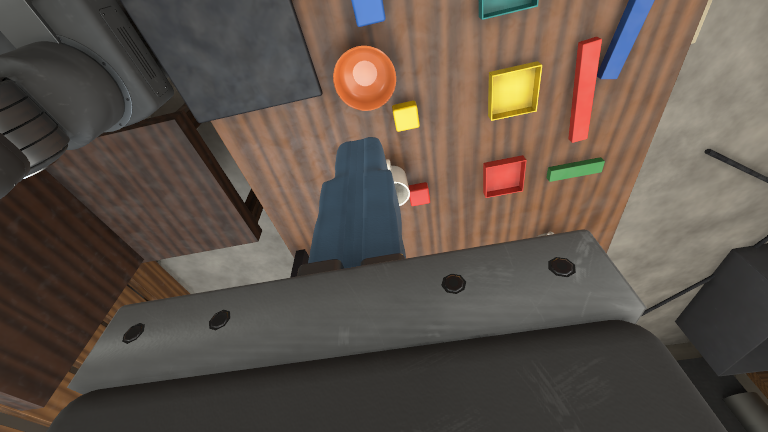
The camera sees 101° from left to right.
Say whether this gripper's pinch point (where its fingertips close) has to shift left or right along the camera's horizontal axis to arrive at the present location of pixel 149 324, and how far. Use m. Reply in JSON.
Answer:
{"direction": "left", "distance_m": 0.043}

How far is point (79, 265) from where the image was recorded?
3.669 feet

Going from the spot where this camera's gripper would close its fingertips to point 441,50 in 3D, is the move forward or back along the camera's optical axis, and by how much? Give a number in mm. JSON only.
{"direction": "forward", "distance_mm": 467}

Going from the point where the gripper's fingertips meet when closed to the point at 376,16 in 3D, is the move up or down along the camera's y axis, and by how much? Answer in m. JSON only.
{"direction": "up", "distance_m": 0.317}

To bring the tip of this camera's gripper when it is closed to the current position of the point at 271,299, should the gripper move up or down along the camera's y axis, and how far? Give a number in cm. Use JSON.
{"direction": "down", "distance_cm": 4.6}

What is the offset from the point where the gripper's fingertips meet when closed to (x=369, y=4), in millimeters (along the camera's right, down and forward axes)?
(-15, -330, 385)

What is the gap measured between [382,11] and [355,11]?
4.6cm

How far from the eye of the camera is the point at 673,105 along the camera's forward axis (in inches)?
61.00

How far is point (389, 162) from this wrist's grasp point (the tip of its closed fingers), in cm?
58.9

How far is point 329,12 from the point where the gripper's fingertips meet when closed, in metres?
0.54

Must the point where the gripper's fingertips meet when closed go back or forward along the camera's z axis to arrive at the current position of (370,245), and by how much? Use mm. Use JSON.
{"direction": "back", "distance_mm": 59}

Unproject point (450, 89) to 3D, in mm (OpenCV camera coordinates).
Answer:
(140, -267, 670)

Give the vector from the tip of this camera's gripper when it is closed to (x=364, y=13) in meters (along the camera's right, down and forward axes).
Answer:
(-0.024, -0.320, 0.393)

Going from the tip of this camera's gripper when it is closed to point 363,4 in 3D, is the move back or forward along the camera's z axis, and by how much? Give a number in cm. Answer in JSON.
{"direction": "forward", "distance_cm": 38.5}

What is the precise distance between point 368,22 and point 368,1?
0.101 feet

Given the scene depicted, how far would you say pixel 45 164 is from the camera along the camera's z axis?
1.492 feet

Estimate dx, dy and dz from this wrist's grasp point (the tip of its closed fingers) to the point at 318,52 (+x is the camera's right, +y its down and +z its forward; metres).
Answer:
(-0.116, -0.287, 0.460)

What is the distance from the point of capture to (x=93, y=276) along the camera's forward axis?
1158 mm

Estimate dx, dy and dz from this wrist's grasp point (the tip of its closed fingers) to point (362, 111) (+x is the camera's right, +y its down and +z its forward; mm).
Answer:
(-37, -200, 542)
